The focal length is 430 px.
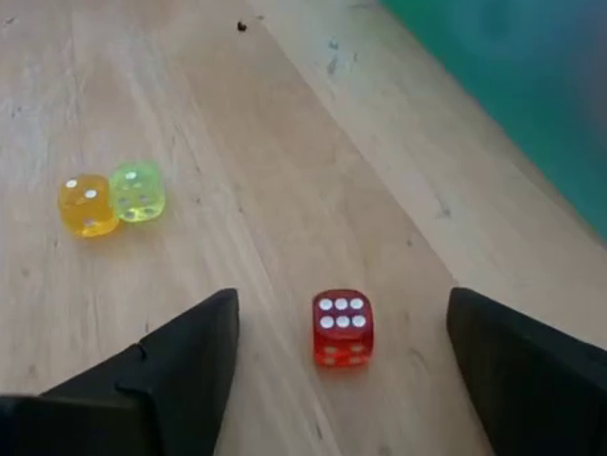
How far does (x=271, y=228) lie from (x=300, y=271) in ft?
0.056

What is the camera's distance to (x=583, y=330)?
0.343ft

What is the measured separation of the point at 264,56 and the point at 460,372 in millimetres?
143

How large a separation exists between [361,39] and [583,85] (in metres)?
0.099

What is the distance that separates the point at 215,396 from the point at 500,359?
0.056 meters

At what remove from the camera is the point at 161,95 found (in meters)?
0.161

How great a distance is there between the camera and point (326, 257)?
0.384 ft

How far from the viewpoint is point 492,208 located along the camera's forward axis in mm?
130

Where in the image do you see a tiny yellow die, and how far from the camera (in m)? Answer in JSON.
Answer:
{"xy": [88, 204], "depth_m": 0.118}

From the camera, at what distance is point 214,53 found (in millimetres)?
181

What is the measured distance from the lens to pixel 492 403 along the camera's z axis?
0.085 meters

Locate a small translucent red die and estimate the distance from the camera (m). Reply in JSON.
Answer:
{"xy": [342, 326], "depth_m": 0.094}

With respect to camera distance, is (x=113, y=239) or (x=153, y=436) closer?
(x=153, y=436)

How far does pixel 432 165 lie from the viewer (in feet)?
0.461

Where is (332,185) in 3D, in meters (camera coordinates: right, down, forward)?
(0.009, -0.013, 0.134)

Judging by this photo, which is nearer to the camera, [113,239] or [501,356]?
[501,356]

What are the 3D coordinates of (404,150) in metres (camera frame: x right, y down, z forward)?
(0.034, -0.026, 0.145)

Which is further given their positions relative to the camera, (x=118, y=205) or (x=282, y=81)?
(x=282, y=81)

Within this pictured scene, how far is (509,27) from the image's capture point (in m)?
0.138
